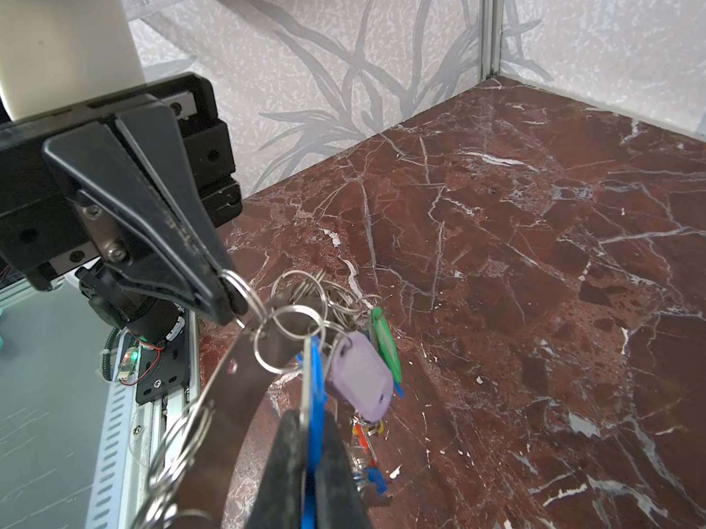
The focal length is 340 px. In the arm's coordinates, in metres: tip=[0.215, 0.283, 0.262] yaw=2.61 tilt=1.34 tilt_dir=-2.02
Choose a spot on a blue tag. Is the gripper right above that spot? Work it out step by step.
Blue tag: at (316, 382)
Spot straight below the gripper: below the picture
Offset right in the picture ≈ 0.008 m
Offset up in the picture ≈ 0.006 m
Picture right, in the arm's axes = (cos(yaw), sin(yaw)) = (cos(2.61), sin(2.61)) = (-0.862, 0.507)
Picture up, in the arm's axes = (-sin(yaw), cos(yaw)) = (-0.507, -0.862)
Move = offset right * picture right + offset up * picture up = 0.008 * (-0.862, 0.507) + 0.006 * (-0.507, -0.862) = (-0.010, -0.001) m
Goal = tip + move = (0.215, 0.283) + (-0.010, -0.001) = (0.205, 0.282) m
Distance to move = sqrt((-0.010)^2 + (-0.001)^2) = 0.010 m
Lined up (within 0.02 m)? 0.010 < 0.02, so yes
